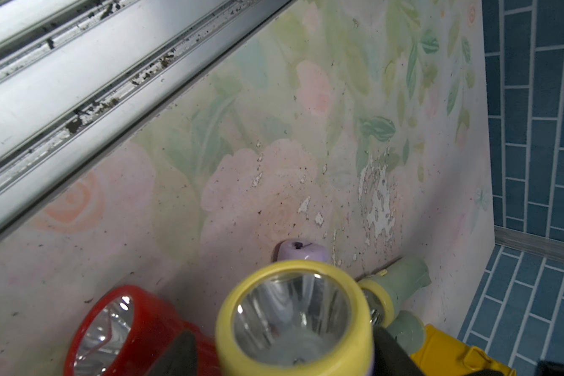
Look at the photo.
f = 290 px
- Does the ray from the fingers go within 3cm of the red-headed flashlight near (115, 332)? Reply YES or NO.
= NO
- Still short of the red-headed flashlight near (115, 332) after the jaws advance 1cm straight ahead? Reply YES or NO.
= YES
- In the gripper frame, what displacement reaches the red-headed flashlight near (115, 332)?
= left: 7.4cm, down: 3.0cm and forward: 2.4cm
